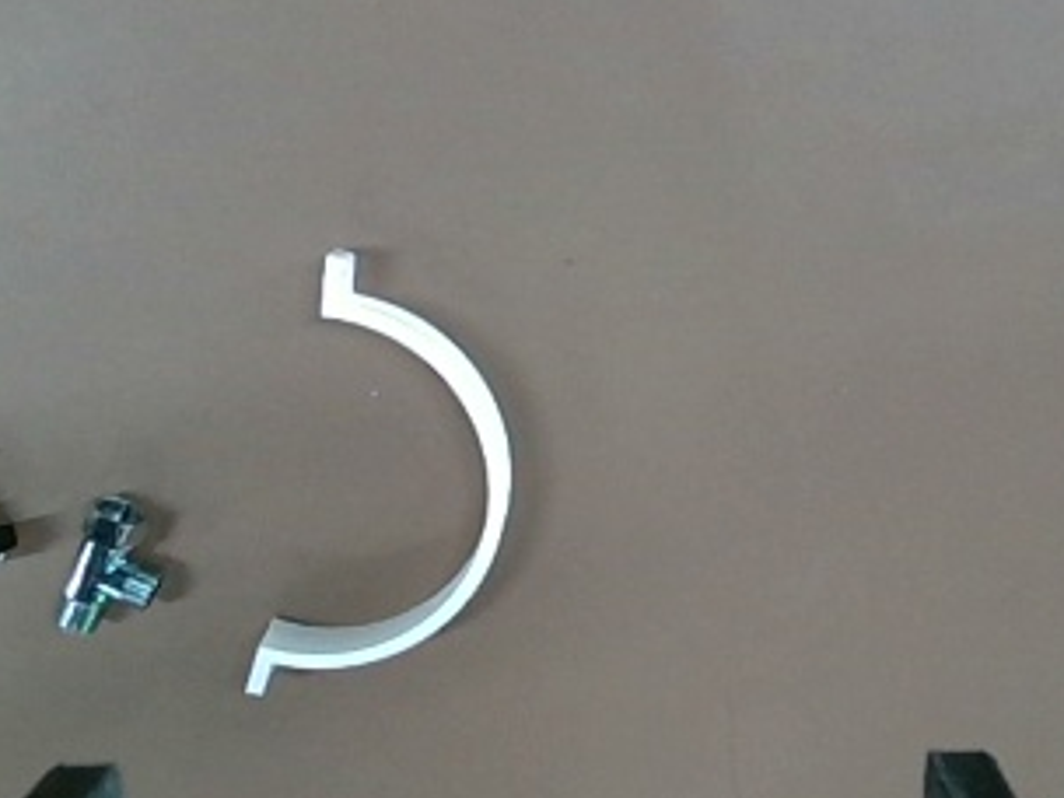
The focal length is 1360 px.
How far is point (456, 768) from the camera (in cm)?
60.0
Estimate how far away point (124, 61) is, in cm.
55.6
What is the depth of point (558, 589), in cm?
58.8
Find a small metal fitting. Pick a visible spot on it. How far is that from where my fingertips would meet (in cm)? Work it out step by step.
Where the fingertips would meet: pixel (531, 790), depth ≈ 16.4 cm
Small metal fitting: pixel (103, 575), depth ≈ 57.2 cm
Ahead = object depth - fingertip depth = 57.2 - 16.4 = 40.8 cm
Right of the fingertips ≈ -20.7 cm
Down from the fingertips ≈ 6.4 cm
Total distance = sqrt(ahead^2 + right^2 + down^2) = sqrt(40.8^2 + (-20.7)^2 + 6.4^2) = 46.2 cm
